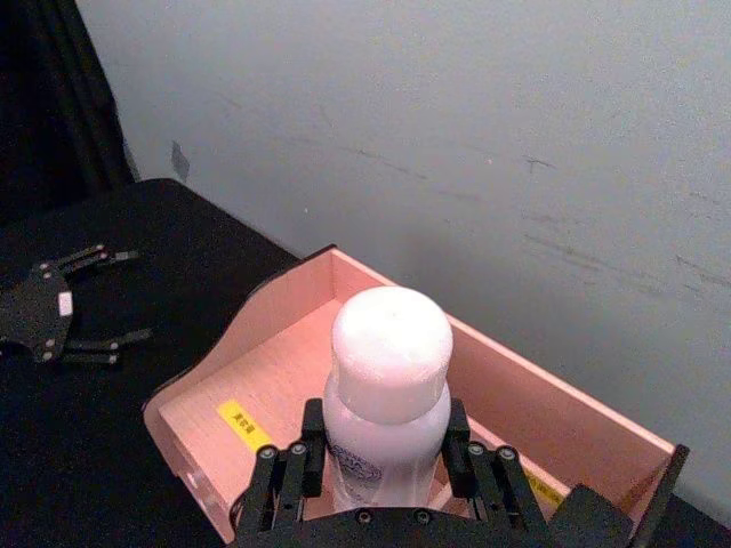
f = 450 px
**Question:** Tell me by how much pixel [338, 256] is farther from the camera than pixel [675, 249].
**Answer:** Roughly 0.099 metres.

**Question:** How long would a straight line from pixel [441, 254] to pixel [331, 396] be?
**Answer:** roughly 0.306 metres

**Question:** How far does the camera sit from pixel [441, 254]?
**Answer:** It's roughly 0.427 metres from the lens.

**Question:** What's the depth of pixel [331, 396] in this frame?
**Answer:** Depth: 0.139 metres.

**Question:** Report the depth value at pixel [150, 118].
**Answer:** 0.778 metres from the camera.

